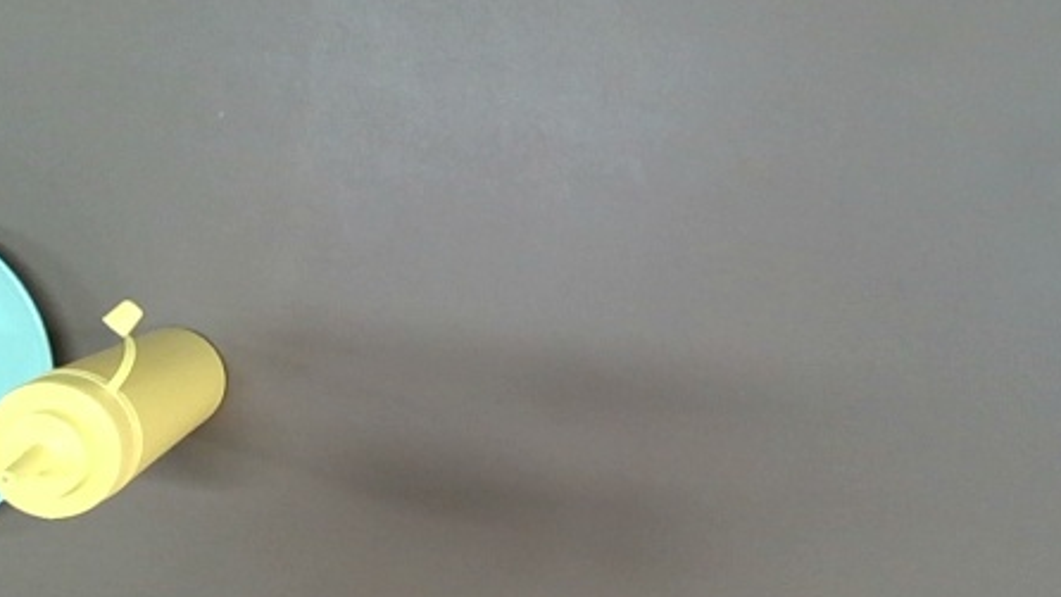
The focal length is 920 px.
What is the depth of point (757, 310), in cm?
55.2
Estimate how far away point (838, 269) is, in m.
0.55
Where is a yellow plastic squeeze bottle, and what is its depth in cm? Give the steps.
Location: (70, 436)
Opposite edges: (64, 367), (144, 467)
Size in the image = √((144 - 64)² + (467 - 367)²) = 128 px
Real size ≈ 5.8 cm
Depth = focal length × real size / size in the image = 920 × 5.8 / 128 = 41.7 cm
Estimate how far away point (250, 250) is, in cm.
54.6
